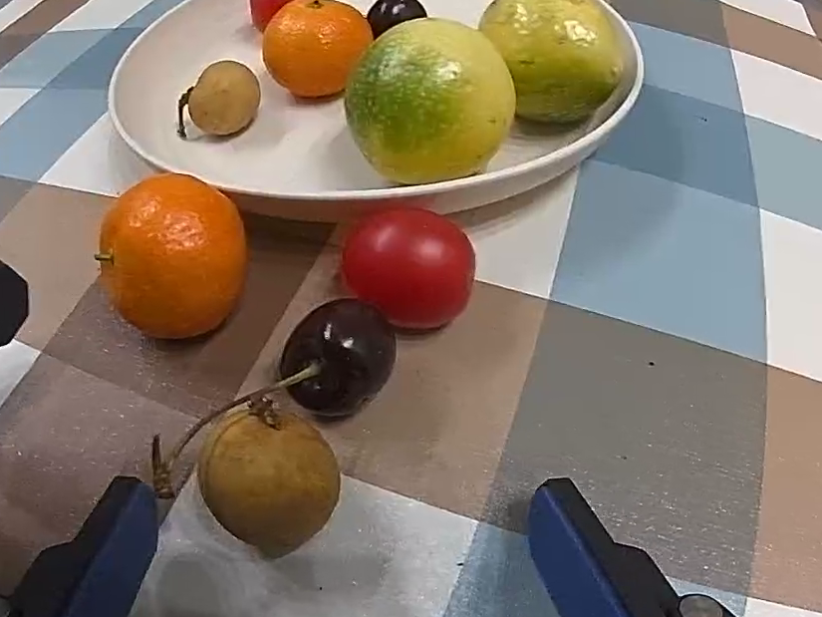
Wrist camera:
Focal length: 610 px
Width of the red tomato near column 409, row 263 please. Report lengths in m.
0.031
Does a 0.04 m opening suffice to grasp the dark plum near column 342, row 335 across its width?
Yes
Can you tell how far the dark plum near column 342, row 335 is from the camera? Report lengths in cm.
12.8
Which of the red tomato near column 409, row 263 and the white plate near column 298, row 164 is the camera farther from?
white plate
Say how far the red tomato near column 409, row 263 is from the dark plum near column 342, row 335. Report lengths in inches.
0.9
